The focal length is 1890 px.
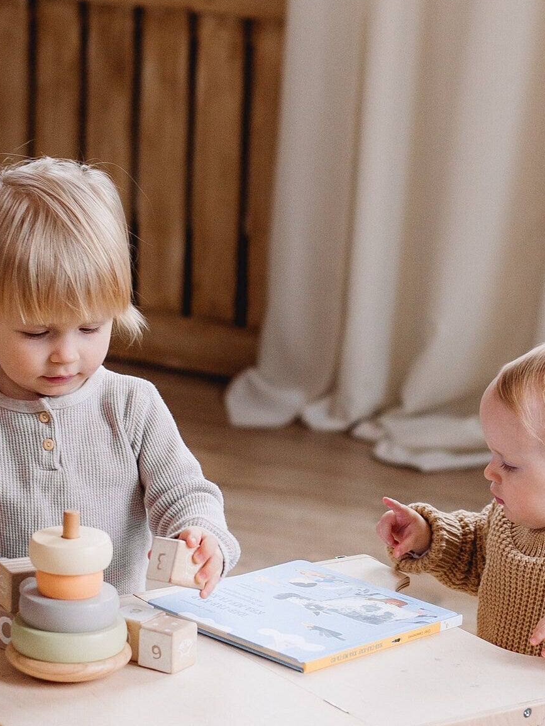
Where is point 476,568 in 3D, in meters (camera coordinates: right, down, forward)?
(0.18, 0.18, 1.64)

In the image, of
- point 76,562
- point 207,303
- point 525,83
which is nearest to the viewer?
point 76,562

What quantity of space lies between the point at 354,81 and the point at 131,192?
0.63 m

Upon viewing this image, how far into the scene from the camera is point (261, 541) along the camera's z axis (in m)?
2.69

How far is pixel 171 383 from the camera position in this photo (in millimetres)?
3536

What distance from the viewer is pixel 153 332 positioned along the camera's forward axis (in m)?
3.64

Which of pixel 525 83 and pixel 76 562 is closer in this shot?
pixel 76 562

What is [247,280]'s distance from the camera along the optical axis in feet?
11.6

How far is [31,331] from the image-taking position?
4.90 ft

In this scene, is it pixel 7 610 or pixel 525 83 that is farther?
pixel 525 83

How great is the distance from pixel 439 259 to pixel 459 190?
121mm

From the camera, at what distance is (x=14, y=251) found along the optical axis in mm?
1466

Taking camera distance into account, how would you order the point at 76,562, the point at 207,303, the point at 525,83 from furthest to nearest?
1. the point at 207,303
2. the point at 525,83
3. the point at 76,562

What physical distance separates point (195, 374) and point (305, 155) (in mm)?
567

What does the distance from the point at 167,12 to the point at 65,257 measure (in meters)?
2.09

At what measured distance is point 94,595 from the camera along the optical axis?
4.31 ft

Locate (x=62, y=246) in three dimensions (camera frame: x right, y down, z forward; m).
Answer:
(-0.16, -0.09, 1.47)

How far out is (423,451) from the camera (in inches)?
122

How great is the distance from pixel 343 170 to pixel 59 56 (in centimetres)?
71

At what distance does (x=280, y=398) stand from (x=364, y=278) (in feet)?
0.94

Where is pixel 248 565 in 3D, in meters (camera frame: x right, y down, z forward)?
(-0.03, 0.28, 2.58)

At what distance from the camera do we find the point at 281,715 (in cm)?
128
